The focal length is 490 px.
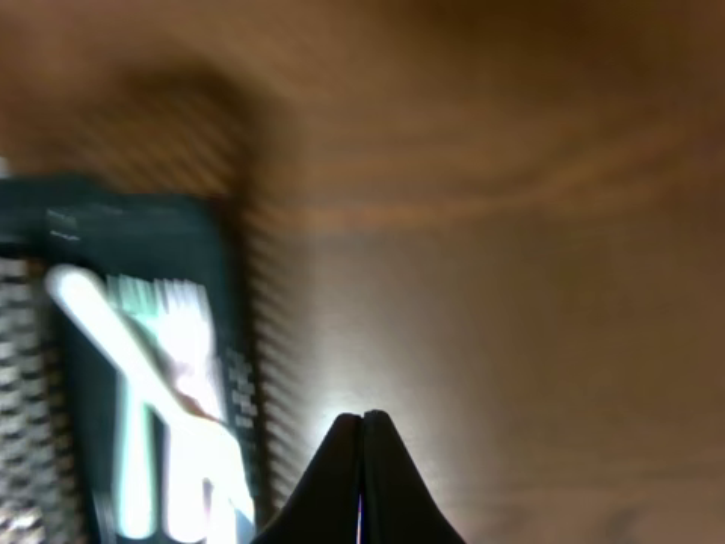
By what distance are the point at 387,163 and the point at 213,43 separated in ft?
0.37

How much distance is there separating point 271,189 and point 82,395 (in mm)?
165

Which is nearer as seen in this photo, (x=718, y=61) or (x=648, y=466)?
(x=718, y=61)

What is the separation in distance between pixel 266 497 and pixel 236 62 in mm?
254

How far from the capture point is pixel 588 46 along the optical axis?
0.848 ft

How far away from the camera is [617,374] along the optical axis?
0.933 feet

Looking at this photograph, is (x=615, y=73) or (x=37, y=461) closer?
(x=615, y=73)

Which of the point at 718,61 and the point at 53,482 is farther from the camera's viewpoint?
the point at 53,482

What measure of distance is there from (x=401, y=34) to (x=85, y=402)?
27.5 cm

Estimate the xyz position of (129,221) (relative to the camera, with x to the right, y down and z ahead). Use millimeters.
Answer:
(-130, -28, 271)

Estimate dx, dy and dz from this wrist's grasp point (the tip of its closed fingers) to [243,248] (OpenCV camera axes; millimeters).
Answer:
(-66, -48, 182)

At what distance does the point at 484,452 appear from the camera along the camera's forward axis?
0.961 ft

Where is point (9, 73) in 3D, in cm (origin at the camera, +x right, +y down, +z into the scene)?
(-19.3, -10.9, 26.4)

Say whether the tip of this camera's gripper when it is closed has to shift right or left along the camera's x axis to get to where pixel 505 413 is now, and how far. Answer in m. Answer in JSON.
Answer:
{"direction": "right", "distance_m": 0.085}

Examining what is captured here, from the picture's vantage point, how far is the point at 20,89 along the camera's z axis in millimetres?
265

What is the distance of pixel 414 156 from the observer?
0.27 m

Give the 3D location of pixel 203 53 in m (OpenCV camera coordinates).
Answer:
(-0.086, -0.117, 0.261)

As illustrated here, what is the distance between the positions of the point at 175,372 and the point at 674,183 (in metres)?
0.30

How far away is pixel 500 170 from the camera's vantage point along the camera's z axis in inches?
10.58

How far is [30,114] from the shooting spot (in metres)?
0.27

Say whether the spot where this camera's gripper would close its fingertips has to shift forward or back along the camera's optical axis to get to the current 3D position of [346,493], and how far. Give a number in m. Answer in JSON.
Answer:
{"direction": "back", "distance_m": 0.028}

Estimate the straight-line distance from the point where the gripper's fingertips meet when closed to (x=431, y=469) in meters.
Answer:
0.22

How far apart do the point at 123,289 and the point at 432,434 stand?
0.20 m

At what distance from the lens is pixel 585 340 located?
0.28 meters

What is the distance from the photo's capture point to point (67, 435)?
283mm
